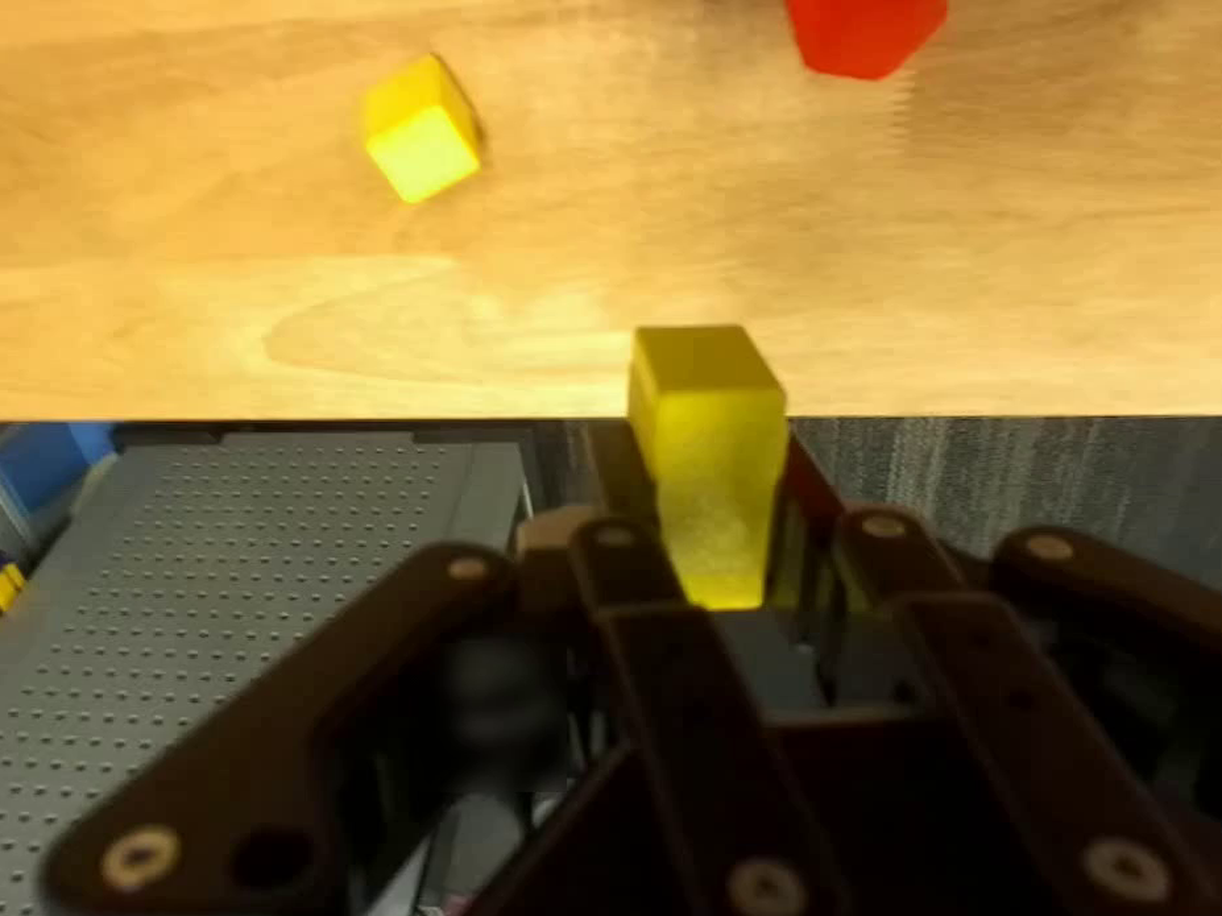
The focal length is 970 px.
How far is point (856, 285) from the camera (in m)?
0.316
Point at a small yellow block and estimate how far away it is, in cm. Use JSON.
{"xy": [417, 114], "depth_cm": 28.1}
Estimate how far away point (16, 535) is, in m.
0.985
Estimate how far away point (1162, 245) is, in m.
0.290
